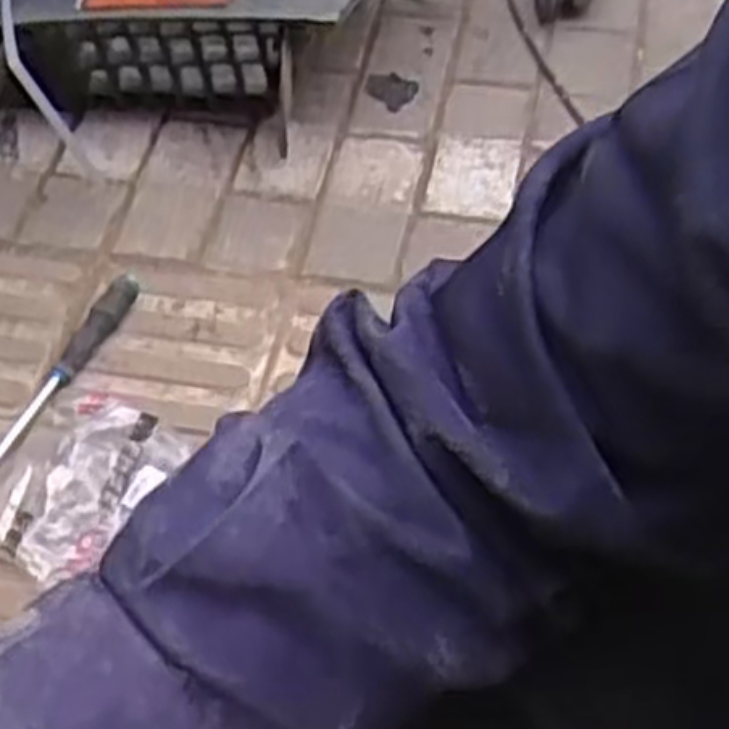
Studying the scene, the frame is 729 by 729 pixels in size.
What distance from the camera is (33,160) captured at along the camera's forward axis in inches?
51.09

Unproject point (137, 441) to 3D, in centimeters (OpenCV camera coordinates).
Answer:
(-19.4, 6.5, 103.6)

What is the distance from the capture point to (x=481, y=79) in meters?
1.269

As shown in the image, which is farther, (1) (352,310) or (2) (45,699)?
(1) (352,310)

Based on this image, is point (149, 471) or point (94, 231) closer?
point (149, 471)

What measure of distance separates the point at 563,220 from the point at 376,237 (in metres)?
0.804

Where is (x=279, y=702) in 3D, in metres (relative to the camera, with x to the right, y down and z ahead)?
(-0.023, 0.093, 0.336)

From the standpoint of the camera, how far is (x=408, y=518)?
14.01 inches

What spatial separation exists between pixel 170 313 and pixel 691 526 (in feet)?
2.740

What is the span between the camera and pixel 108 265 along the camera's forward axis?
1.187 meters

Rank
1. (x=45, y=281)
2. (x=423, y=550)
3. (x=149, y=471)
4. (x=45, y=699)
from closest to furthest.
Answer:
(x=45, y=699) < (x=423, y=550) < (x=149, y=471) < (x=45, y=281)

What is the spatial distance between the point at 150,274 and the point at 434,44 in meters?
0.417

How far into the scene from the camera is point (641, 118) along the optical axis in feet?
1.079

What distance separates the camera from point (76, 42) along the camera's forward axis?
1.213m

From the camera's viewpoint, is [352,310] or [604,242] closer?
[604,242]

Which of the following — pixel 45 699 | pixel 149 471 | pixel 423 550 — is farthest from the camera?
pixel 149 471

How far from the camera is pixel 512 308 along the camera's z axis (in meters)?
0.347

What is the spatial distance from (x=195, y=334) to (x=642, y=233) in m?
0.852

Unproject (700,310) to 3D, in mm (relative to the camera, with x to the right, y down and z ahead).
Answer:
(85, -14, 301)

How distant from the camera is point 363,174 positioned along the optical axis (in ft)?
3.999

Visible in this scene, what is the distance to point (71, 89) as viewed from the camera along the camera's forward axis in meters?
1.283

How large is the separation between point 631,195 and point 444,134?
0.929m

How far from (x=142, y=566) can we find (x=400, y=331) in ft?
0.340
